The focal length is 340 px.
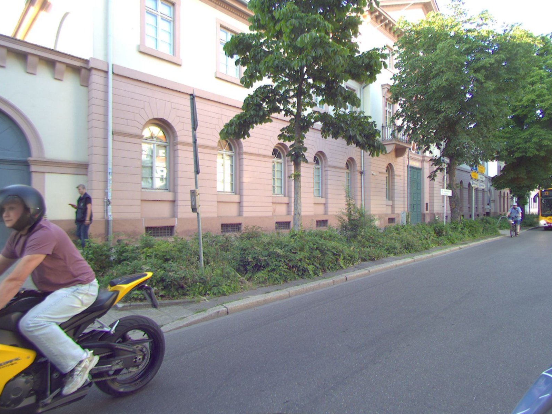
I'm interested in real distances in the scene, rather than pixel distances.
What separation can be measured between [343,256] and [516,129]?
87.5 feet

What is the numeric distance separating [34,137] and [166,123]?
400 cm

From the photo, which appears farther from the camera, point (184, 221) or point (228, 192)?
point (228, 192)

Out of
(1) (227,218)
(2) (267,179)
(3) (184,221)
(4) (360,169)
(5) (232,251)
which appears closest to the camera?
(5) (232,251)

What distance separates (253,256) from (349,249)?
3741 mm

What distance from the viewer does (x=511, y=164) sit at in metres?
29.9

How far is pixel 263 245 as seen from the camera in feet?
24.5

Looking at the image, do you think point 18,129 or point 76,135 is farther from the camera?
point 76,135

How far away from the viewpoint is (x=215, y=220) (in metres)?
13.3

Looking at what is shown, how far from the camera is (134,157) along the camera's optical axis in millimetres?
11149

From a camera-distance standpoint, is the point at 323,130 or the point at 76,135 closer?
the point at 323,130

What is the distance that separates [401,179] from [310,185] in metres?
9.60

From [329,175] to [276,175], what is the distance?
3.83 meters

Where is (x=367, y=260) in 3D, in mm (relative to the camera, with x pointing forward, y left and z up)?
(9214, -2469, -1396)

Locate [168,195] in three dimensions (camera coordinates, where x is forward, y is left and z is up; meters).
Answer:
(12.18, 3.83, 0.39)

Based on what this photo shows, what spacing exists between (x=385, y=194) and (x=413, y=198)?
20.9 ft

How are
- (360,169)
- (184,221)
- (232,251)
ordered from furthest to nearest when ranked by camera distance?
(360,169) → (184,221) → (232,251)

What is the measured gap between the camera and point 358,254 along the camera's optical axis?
29.3 feet

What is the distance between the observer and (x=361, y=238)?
1094 centimetres

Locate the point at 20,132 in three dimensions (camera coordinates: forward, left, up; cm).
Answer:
(953, 707, 198)

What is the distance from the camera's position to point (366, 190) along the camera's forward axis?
21.3 meters

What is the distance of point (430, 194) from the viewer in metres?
29.2

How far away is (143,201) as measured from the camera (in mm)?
11599
